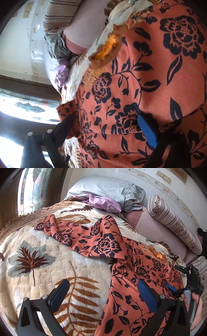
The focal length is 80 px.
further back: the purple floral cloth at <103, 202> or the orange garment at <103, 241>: the purple floral cloth
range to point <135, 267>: 230 millimeters
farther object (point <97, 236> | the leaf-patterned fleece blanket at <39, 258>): point <97, 236>
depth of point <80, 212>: 400 millimeters
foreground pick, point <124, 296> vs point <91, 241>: point <124, 296>
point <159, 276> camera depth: 257 millimeters
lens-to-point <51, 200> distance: 616 millimeters
